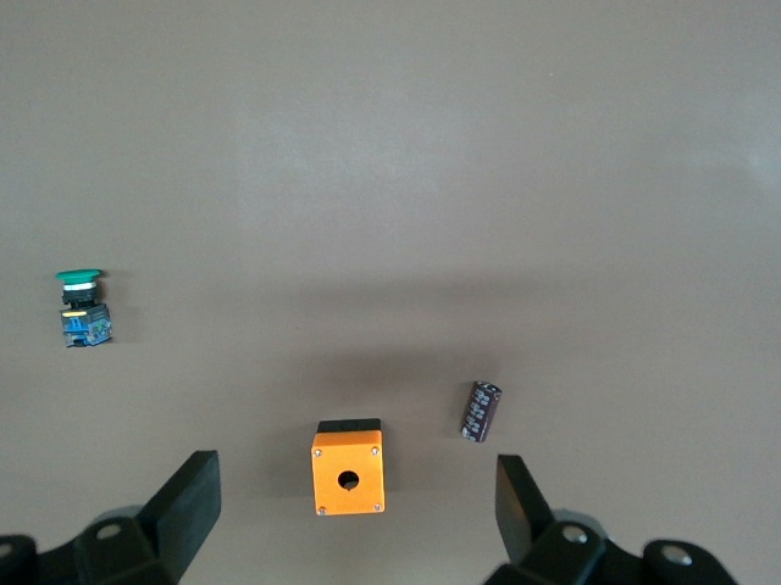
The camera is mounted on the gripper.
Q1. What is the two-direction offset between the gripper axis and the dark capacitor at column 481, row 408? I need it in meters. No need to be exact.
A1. 0.11 m to the right, 0.11 m down.

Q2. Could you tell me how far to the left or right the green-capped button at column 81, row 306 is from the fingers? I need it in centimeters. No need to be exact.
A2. 31 cm to the left.

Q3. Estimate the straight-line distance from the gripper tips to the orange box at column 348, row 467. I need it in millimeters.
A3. Approx. 347 mm.

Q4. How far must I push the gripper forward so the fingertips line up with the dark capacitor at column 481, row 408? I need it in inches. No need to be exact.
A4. Approx. 14 in.

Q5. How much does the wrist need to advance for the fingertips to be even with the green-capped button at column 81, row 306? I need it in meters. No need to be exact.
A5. Approx. 0.32 m.

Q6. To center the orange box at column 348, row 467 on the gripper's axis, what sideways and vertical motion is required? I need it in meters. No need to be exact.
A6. 0.03 m to the left, 0.16 m down.

